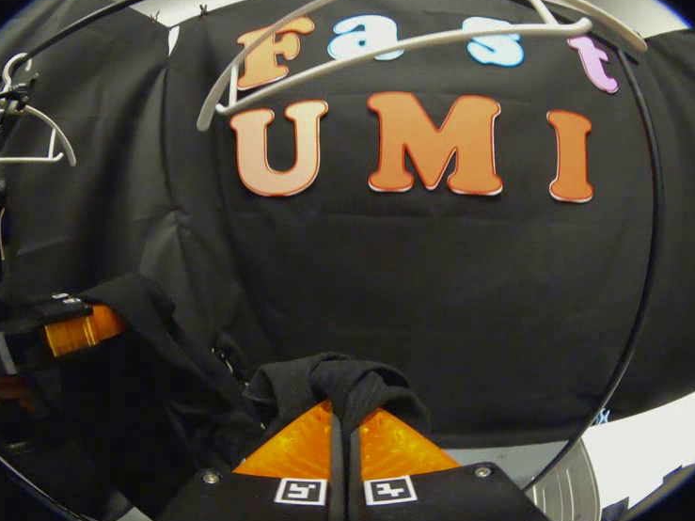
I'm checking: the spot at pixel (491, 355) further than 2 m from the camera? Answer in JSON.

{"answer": false}

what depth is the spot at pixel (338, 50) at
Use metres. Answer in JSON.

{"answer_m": 0.761}

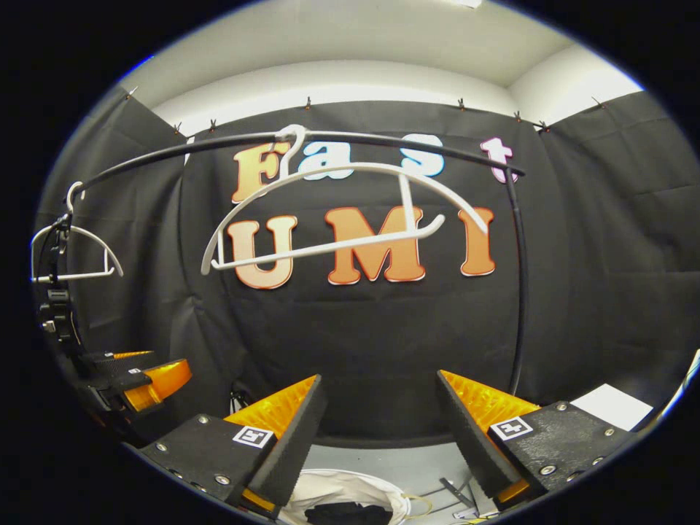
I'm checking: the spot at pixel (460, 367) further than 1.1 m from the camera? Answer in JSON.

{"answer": false}

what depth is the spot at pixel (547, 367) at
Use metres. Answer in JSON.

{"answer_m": 0.809}

